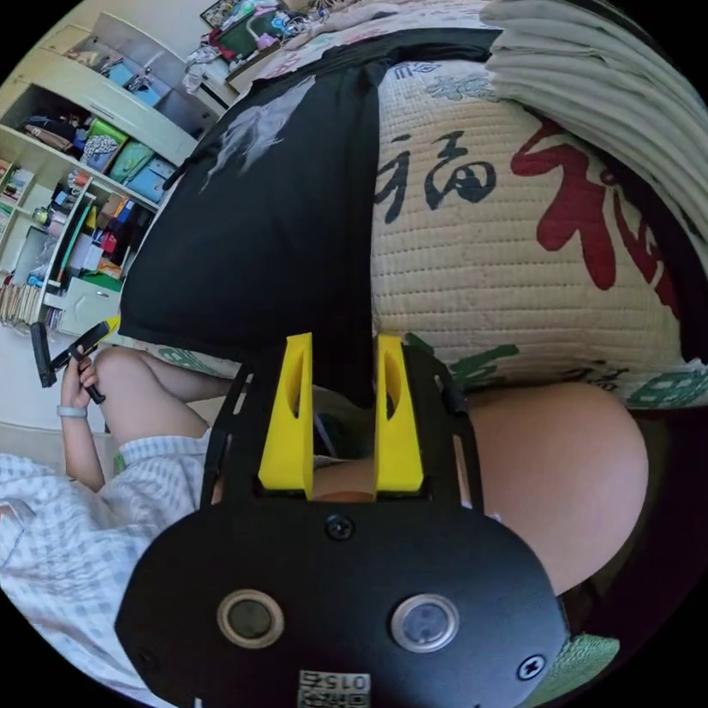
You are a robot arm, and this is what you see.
[request] Quick one: the spot at pixel (487,152) or the shirt @ (274,217), which is farther out from the camera?
[reply] shirt @ (274,217)
[request] Okay, the spot at pixel (157,371) versus the spot at pixel (357,246): which one's closer to the camera?
[reply] spot at pixel (357,246)
[request] Guess how far the spot at pixel (178,266) is from the lens. I need it in inches. Leave out the unit.
[reply] 10.2
[request] From where the camera sits, does the spot at pixel (355,519) lie nearer than the spot at pixel (504,264)?
[reply] yes
[request] distance from camera to the spot at pixel (471,165)? I need it in inches. Leave out the unit.
[reply] 4.7
[request] Could you work out the distance between the spot at pixel (471,165) and the shirt @ (274,217)? I need it in inches. Leave out the unit.
[reply] 6.8
[request] Please compute the straight-line distance between the spot at pixel (357,246) and the spot at pixel (504,264). I need it in inches. Leave out the unit.
[reply] 3.7
